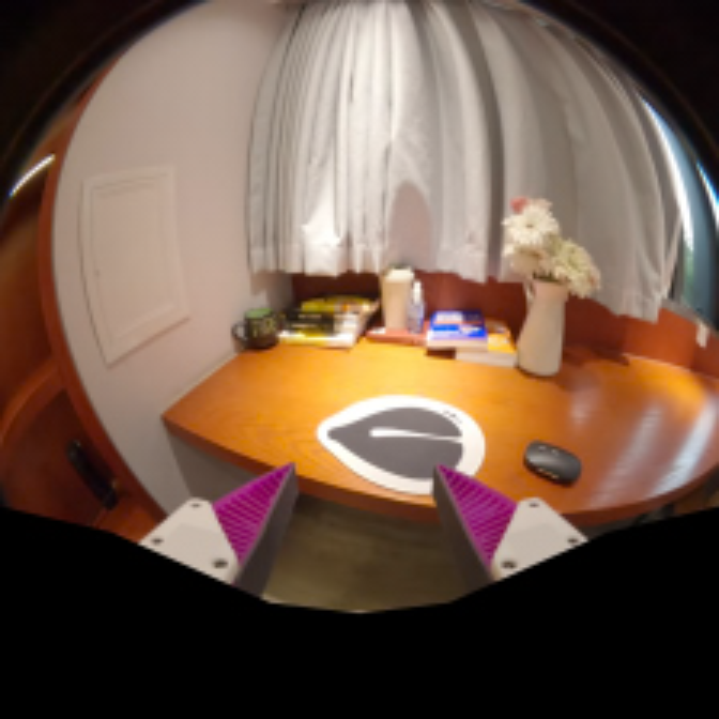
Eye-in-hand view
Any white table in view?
no
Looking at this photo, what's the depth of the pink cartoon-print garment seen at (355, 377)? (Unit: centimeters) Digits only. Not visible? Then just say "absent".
absent
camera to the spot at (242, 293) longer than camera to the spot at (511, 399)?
yes
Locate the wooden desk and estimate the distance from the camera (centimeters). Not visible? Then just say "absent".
(274, 412), 49.9 centimetres
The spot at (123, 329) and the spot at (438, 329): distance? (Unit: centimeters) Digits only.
70.4
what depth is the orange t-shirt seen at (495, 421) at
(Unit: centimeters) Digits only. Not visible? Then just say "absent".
absent
